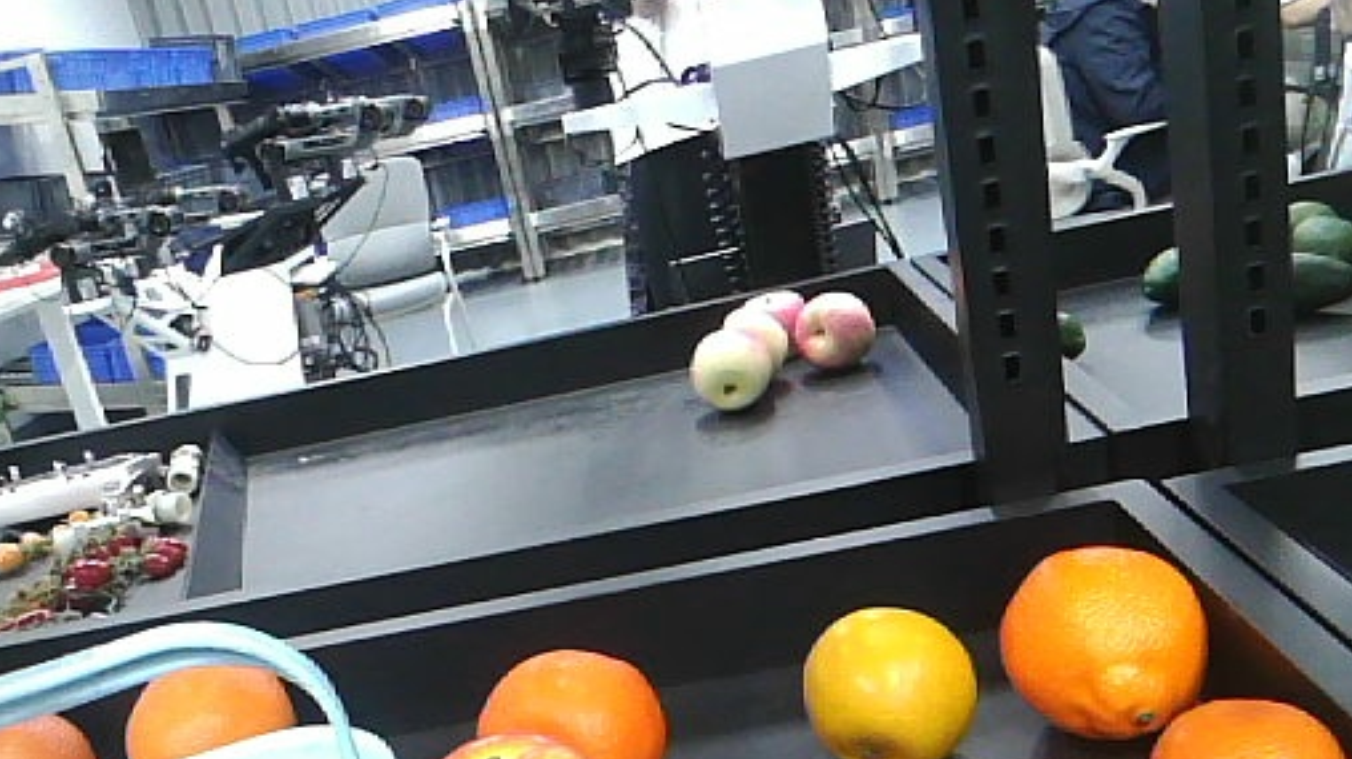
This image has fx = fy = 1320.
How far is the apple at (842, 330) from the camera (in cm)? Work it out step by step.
Actual span ≈ 8.2 cm
Edges: (794, 330), (874, 330)
Span in the image = 874 − 794 = 80 px
Depth = focal length × actual span / span in the image = 1320 × 8.2 / 80 = 135.3 cm
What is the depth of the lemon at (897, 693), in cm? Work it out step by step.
Actual span ≈ 8.0 cm
Edges: (805, 693), (975, 693)
Span in the image = 975 − 805 = 170 px
Depth = focal length × actual span / span in the image = 1320 × 8.0 / 170 = 62.1 cm
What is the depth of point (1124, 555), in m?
0.64
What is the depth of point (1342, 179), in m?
1.38
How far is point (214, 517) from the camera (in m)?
1.30
